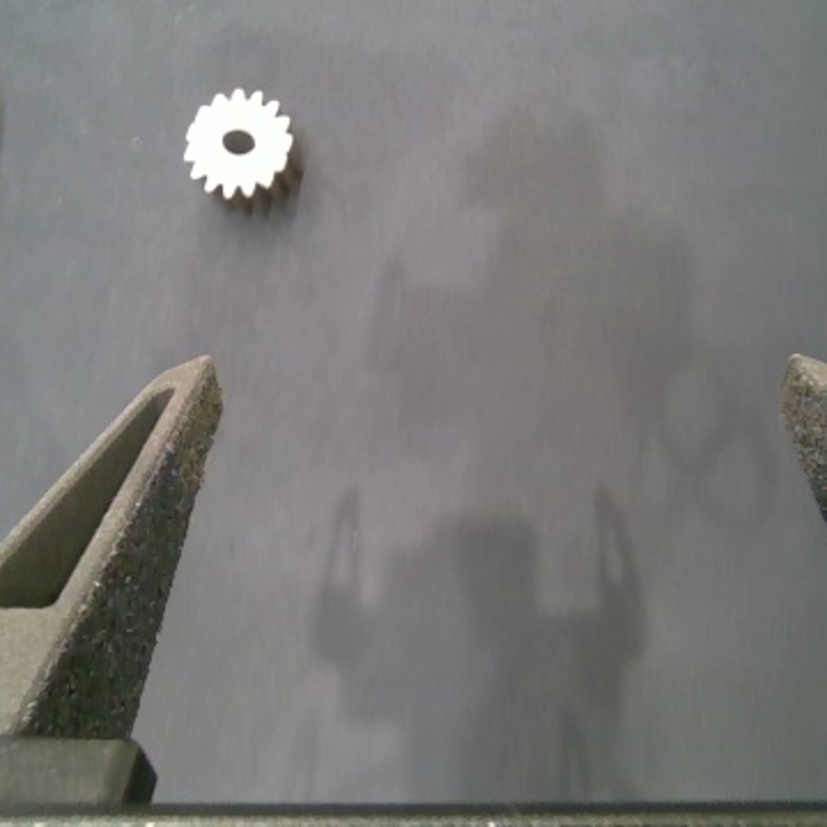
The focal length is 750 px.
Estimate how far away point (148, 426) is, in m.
0.11
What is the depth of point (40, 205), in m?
0.32
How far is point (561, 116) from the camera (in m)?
0.32
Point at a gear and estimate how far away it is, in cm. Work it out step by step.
Location: (240, 138)
Edges: (226, 97), (253, 206)
Span in the image = √((253 − 226)² + (206 − 97)²) = 112 px
Real span ≈ 4.5 cm
Distance from the camera = focal length × real span / span in the image = 750 × 4.5 / 112 = 30.1 cm
